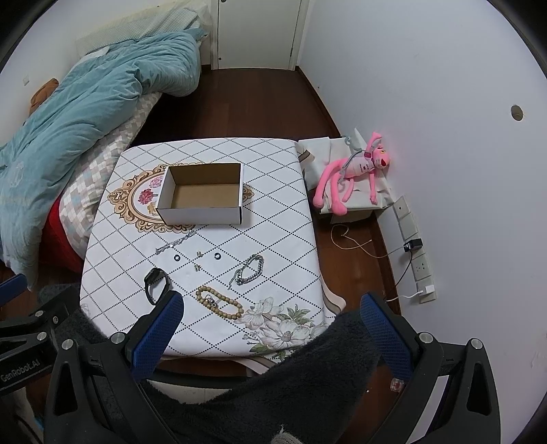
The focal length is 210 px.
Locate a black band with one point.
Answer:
[156,281]

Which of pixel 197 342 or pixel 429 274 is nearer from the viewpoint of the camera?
pixel 197 342

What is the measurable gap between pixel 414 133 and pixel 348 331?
740 mm

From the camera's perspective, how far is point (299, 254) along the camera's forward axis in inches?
17.56

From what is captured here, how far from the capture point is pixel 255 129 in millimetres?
1291

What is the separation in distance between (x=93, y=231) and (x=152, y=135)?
1.090 m

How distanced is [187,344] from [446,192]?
83.6 cm

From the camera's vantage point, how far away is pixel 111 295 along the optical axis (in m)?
0.350

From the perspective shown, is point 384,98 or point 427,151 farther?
point 384,98

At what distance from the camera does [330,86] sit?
1231mm

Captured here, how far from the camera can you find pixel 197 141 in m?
0.569

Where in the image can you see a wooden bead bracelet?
(221, 302)

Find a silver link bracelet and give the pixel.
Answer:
(250, 269)

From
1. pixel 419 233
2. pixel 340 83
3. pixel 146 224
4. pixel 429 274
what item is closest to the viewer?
pixel 146 224

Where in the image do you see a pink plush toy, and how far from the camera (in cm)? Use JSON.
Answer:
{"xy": [356, 171], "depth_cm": 85.9}

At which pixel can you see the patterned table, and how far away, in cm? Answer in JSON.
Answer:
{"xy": [280, 239], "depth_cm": 45.7}

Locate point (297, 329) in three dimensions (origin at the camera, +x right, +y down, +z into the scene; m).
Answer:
(0.050, 0.189, 0.377)

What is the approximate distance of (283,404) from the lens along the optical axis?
0.828ft

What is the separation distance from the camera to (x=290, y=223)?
47.7cm

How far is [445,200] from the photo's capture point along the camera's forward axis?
1.710 ft

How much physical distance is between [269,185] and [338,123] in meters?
1.035

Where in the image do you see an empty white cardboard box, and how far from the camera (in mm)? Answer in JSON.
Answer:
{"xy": [203, 199], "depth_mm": 479}

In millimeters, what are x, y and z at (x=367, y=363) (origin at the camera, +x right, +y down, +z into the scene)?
(159, 220, 276)
